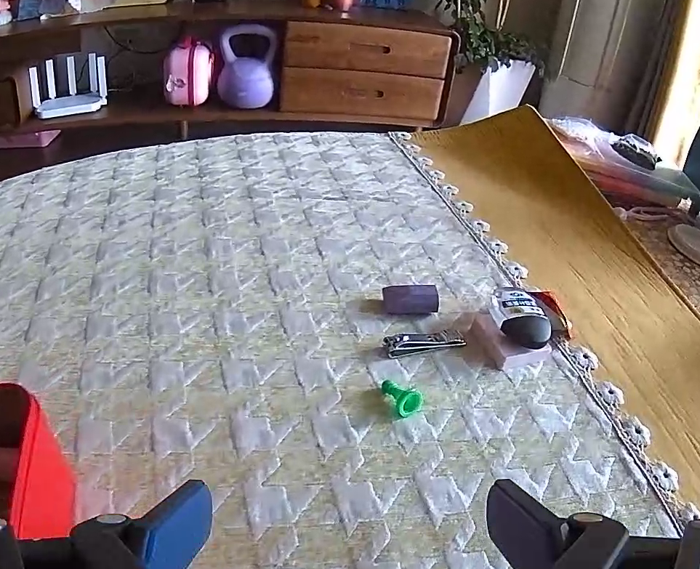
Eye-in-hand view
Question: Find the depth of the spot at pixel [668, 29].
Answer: ~133.6 centimeters

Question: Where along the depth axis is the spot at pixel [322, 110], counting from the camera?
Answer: ~161.8 centimeters

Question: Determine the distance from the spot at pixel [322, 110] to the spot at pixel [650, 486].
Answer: ~152.0 centimeters

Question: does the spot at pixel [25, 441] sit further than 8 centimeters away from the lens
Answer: yes

